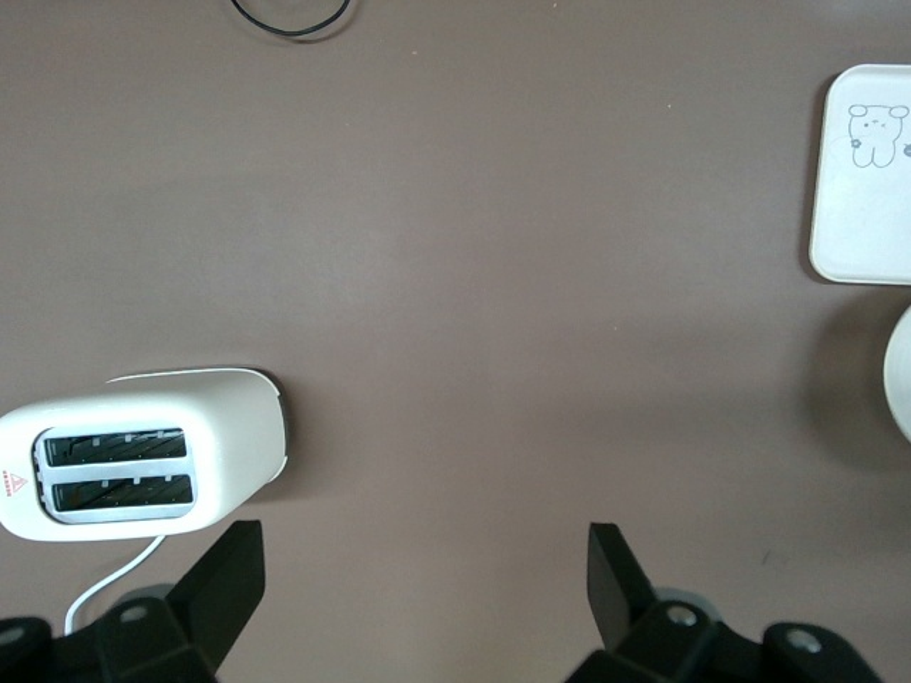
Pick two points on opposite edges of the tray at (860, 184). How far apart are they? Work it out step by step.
Actual size ≈ 22.5 cm
Opposite edges: (859, 66), (859, 283)
Apparent size = 283 - 66 = 217 px
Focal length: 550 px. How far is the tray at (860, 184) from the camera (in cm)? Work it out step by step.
Distance = focal length × actual size / apparent size = 550 × 22.5 / 217 = 57.0 cm
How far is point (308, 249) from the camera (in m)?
0.61
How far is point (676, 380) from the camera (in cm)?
60.7
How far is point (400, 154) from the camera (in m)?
0.60
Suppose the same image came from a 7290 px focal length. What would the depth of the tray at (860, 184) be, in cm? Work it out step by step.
Distance = focal length × actual size / apparent size = 7290 × 22.5 / 217 = 755.9 cm
